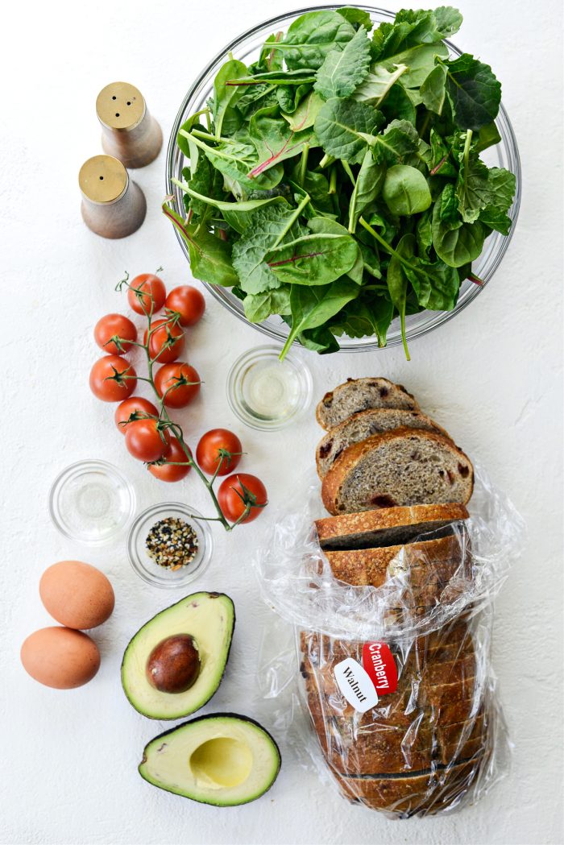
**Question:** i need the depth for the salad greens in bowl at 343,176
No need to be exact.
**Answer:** Depth: 74 centimetres.

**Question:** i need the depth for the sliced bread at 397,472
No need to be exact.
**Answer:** Depth: 84 centimetres.

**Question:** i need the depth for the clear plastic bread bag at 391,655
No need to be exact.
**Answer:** Depth: 79 centimetres.

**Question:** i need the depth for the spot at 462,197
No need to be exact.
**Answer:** Depth: 72 centimetres.

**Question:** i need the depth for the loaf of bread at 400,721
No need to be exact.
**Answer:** Depth: 79 centimetres.

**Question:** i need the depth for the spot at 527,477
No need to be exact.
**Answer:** Depth: 90 centimetres.

